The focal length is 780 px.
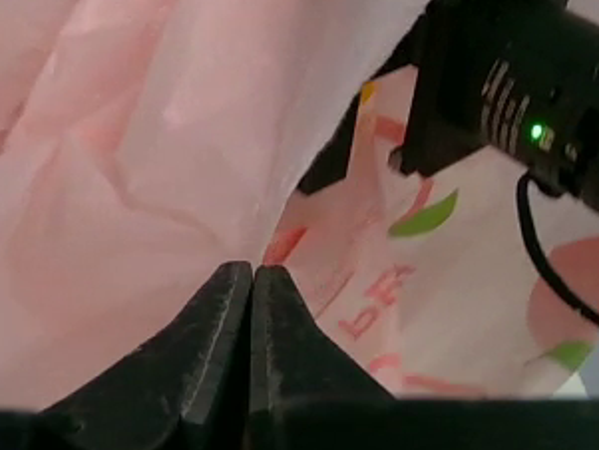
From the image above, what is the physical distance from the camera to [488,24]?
26.2 centimetres

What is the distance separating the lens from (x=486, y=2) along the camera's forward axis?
0.862 ft

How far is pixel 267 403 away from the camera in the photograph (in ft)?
0.266

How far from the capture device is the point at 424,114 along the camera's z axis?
11.30 inches

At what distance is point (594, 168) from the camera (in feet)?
0.822

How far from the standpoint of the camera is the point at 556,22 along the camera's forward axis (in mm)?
257

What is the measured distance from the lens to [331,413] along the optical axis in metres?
0.034

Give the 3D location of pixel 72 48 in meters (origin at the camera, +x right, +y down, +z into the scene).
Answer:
(-0.074, -0.058, 0.250)

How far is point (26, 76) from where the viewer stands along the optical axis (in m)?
0.271

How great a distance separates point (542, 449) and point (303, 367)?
6.0 centimetres

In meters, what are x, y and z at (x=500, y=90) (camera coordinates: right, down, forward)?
(0.068, -0.046, 0.264)

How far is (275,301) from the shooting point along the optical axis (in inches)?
4.65

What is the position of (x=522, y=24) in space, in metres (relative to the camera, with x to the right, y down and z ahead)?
(0.074, -0.067, 0.258)
